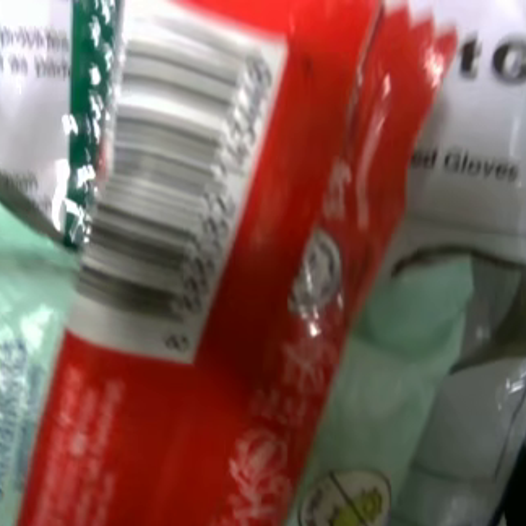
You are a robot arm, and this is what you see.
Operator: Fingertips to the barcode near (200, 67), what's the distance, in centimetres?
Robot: 7.2 centimetres.
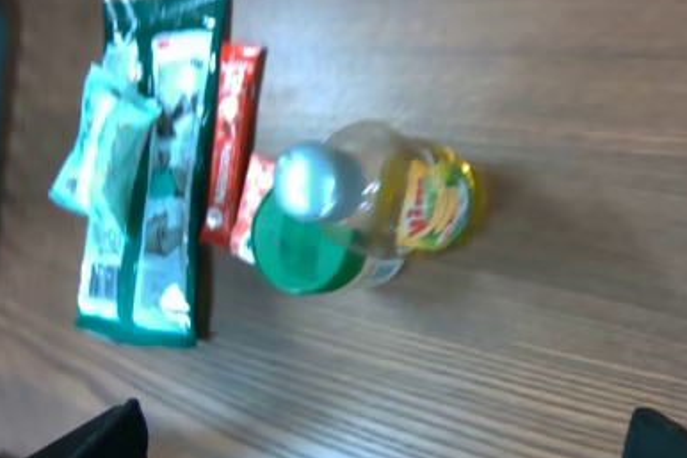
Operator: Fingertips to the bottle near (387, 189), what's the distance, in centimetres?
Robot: 16.2 centimetres.
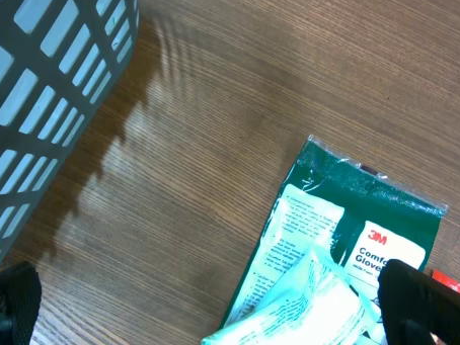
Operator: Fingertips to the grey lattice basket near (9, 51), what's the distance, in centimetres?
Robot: 10.8 centimetres.
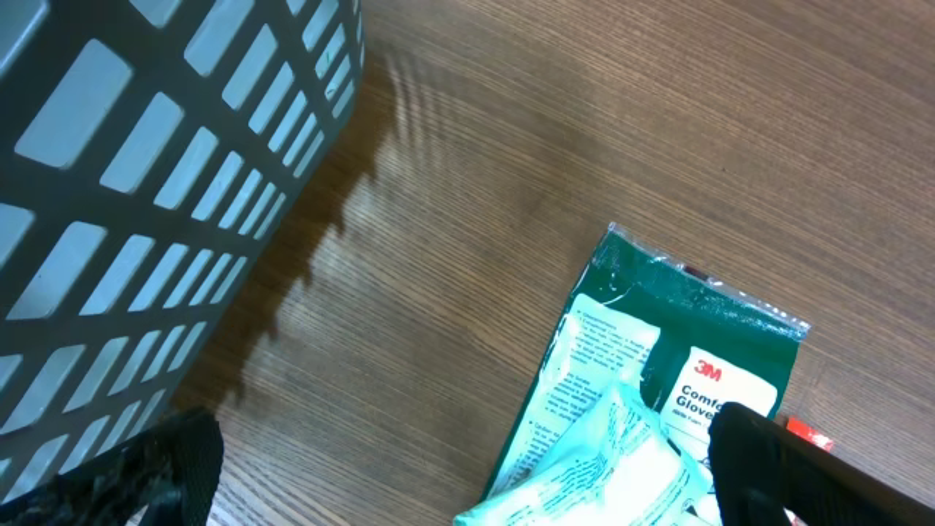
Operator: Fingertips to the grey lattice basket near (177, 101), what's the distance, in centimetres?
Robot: 10.8 centimetres.
